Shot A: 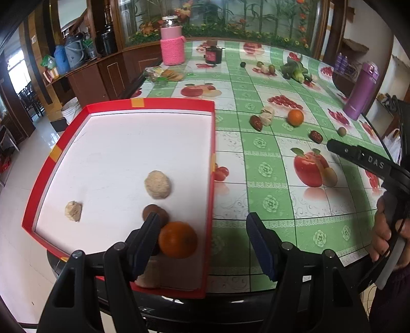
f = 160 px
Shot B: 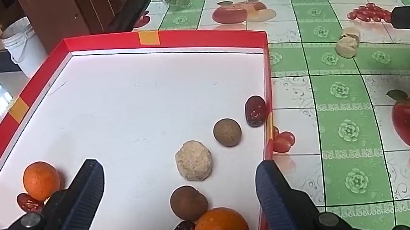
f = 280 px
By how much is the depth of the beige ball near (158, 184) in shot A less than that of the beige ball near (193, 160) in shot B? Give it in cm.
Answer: 4.2cm
